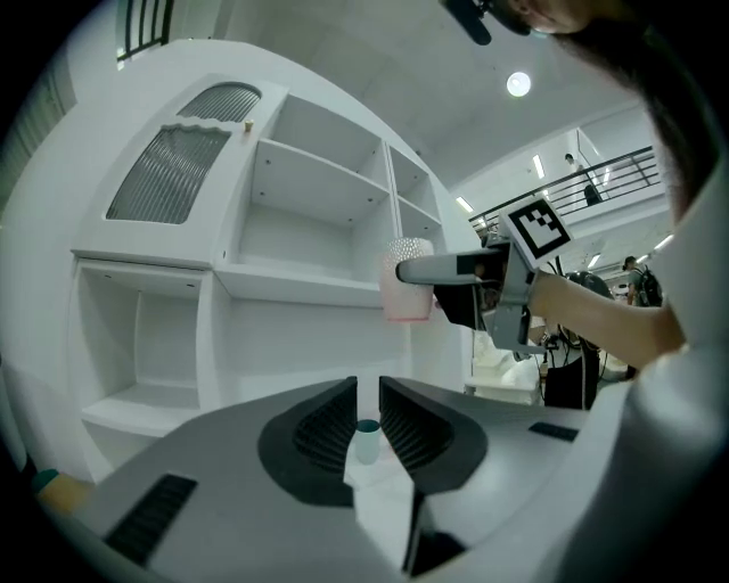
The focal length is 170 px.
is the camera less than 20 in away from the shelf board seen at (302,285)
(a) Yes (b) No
a
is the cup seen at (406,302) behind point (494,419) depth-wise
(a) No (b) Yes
b
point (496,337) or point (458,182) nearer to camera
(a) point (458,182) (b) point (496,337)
b
